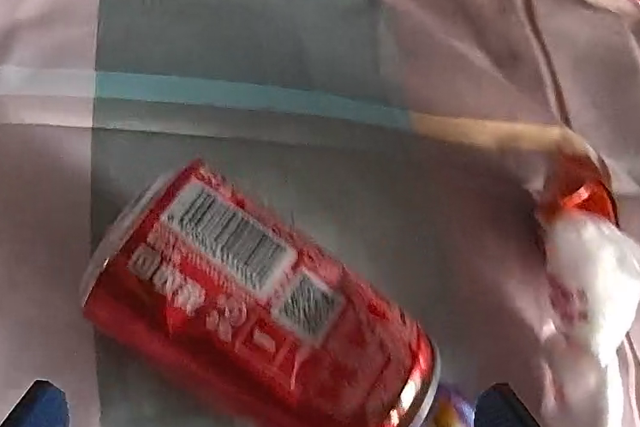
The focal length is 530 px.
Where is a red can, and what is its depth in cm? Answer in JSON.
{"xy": [199, 279], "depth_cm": 12.7}
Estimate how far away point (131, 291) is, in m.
0.126
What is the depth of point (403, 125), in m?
0.251
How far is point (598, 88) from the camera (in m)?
0.321
